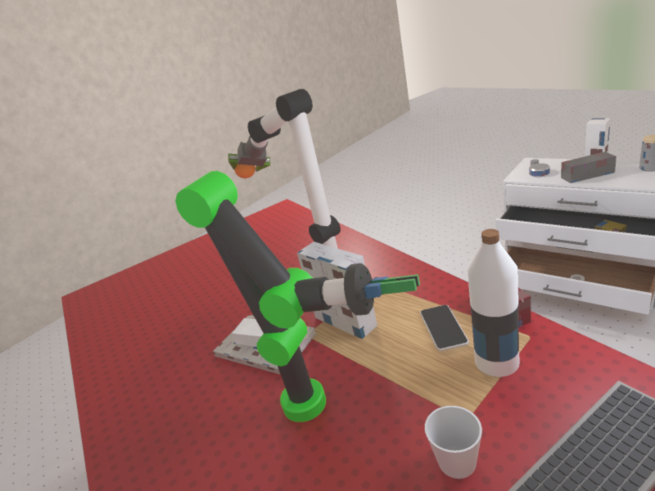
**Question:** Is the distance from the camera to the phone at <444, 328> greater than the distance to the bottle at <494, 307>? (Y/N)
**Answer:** Y.

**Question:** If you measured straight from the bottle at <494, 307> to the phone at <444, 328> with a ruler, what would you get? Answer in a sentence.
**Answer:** The Euclidean distance from the bottle at <494, 307> to the phone at <444, 328> measures 24.5 centimeters.

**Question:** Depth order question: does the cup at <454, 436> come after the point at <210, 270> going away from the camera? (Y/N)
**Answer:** N.

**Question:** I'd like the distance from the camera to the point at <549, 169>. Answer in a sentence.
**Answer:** The distance between the lens and the point at <549, 169> is 196.4 centimeters.

